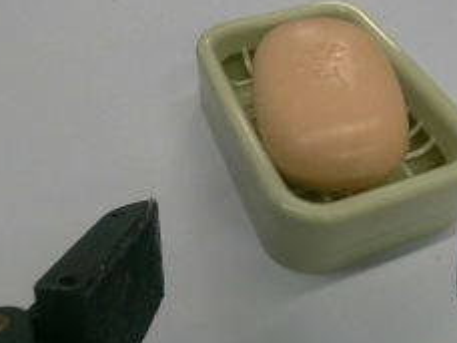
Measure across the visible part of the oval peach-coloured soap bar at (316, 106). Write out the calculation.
Physical size: about 5.3 cm
Endpoints: (258, 115), (401, 95)
Apparent size = sqrt((401 - 258)^2 + (115 - 95)^2) = 144 px
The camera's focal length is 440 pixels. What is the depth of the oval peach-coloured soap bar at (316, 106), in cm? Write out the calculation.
Distance = focal length * physical size / apparent size = 440 * 5.3 / 144 = 16.2 cm
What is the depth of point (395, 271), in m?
0.160
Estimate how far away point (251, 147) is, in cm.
15.7
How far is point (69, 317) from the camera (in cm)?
6.6
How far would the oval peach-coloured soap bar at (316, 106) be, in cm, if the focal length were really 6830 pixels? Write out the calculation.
Distance = focal length * physical size / apparent size = 6830 * 5.3 / 144 = 251.4 cm
